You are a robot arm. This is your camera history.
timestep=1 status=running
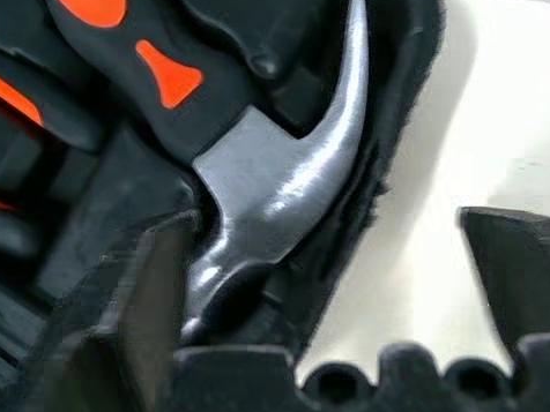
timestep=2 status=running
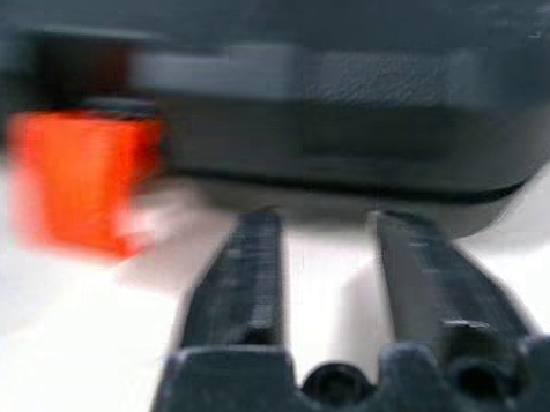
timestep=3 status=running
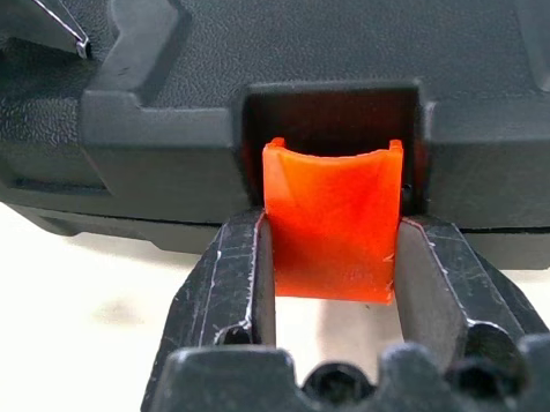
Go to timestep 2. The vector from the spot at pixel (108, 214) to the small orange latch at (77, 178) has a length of 11 mm.
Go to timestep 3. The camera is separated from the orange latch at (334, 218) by 96 mm.
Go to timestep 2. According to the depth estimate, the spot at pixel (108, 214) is 109 mm from the camera.
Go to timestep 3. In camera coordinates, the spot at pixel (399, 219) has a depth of 96 mm.
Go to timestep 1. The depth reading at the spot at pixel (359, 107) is 113 mm.
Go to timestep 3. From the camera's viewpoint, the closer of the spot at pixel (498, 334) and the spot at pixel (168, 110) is the spot at pixel (498, 334).
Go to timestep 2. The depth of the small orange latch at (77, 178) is 108 mm.
